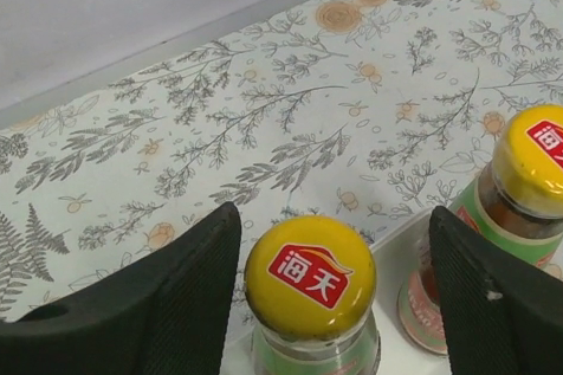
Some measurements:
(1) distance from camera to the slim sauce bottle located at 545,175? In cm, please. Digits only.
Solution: 14.1
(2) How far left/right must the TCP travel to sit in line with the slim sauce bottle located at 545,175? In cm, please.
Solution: 5.8 right
